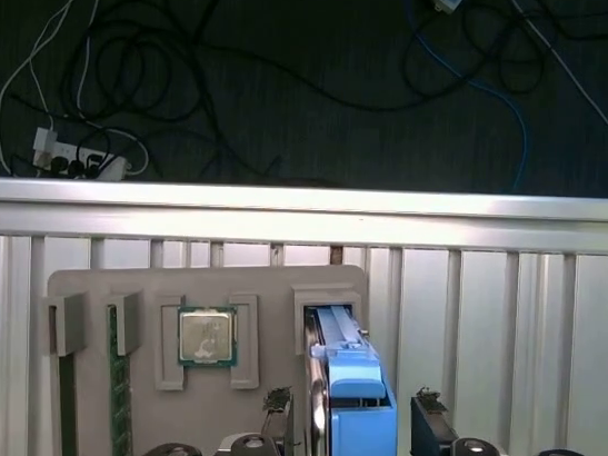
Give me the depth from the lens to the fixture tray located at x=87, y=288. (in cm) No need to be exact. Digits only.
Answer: 28
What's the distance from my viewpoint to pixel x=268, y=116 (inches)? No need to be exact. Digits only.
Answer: 44
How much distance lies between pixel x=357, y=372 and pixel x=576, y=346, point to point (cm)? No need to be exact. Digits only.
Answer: 24
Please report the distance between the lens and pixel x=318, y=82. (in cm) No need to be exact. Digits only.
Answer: 112
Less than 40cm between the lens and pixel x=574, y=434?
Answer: yes
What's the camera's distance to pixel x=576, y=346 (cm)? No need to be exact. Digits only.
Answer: 30
